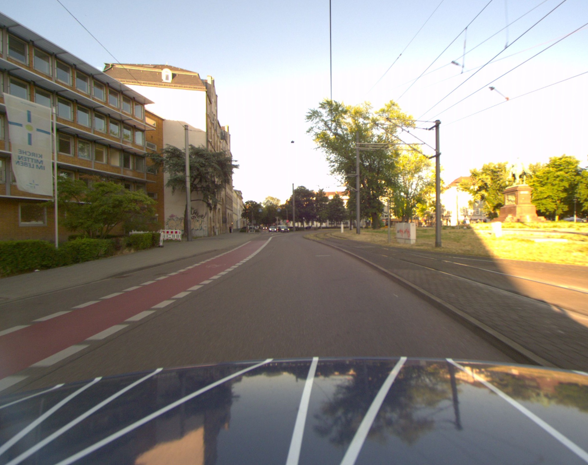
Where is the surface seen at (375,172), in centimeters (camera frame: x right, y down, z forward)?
(1316, -949, 4012)

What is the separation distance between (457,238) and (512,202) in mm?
31320

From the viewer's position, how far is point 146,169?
2936 cm

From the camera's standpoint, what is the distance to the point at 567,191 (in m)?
46.7

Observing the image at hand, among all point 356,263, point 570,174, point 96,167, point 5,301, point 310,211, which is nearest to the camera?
point 5,301

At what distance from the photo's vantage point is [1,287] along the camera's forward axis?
27.7 ft

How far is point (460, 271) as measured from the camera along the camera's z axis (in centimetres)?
823

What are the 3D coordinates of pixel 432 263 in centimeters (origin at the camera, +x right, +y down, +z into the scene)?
(557, 125, 996)

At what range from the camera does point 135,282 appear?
30.1ft

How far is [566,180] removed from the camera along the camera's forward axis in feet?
154

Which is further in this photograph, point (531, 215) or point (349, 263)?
point (531, 215)

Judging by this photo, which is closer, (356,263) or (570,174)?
(356,263)

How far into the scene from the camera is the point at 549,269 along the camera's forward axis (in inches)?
310

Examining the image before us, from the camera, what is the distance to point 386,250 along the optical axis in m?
14.9

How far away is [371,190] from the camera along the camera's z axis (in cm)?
3977

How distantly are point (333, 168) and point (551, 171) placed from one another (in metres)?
44.6

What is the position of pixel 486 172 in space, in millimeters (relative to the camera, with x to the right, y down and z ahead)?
(55781, -17366, 70017)

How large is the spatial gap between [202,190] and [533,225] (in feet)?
132

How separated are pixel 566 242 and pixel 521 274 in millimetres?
10190

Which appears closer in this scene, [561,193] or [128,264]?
[128,264]

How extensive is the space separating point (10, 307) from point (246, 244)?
57.3 ft

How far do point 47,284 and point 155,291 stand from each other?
412 cm

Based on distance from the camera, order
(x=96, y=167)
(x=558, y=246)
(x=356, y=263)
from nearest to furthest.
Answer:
(x=356, y=263), (x=558, y=246), (x=96, y=167)
